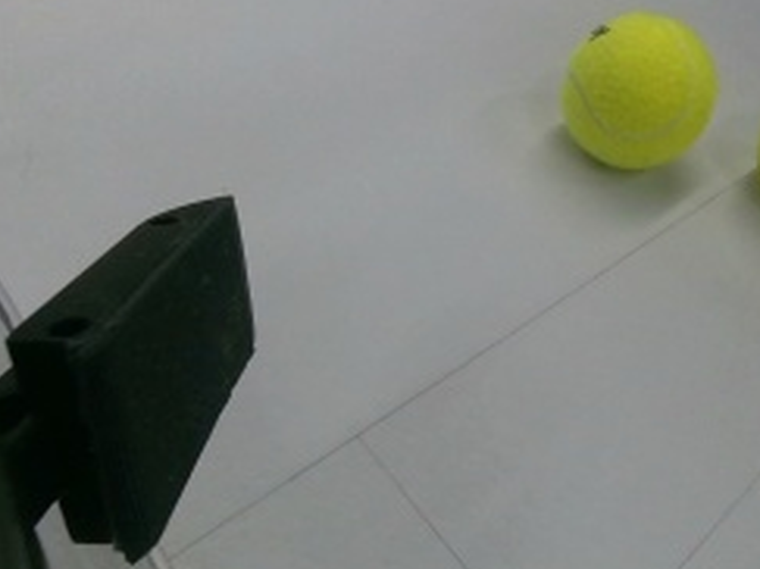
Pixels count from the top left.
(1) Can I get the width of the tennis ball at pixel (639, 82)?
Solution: A grasp on the tennis ball at pixel (639, 82) requires a jaw opening of about 6.2 centimetres.
